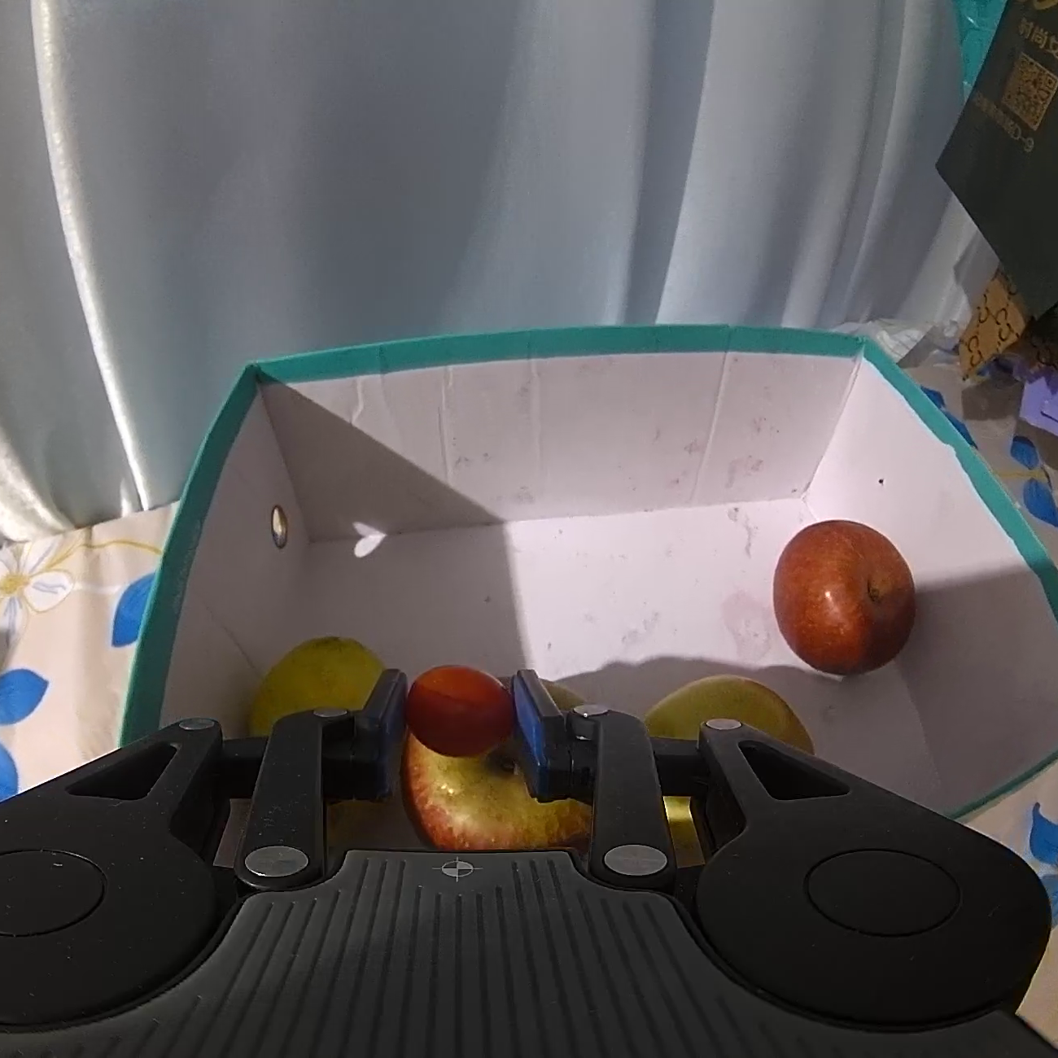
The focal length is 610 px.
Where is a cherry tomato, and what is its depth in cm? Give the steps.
Position in the image: (460, 710)
Endpoints: (459, 666), (459, 756)
Size in the image = 756 - 666 = 90 px
Physical size ≈ 2.1 cm
Distance = focal length · physical size / size in the image = 610 · 2.1 / 90 = 14.2 cm
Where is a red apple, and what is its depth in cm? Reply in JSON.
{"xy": [844, 589], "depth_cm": 20.6}
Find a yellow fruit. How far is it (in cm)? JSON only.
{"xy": [324, 674], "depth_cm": 19.4}
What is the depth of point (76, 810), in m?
0.06
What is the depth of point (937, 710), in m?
0.20
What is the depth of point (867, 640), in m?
0.20
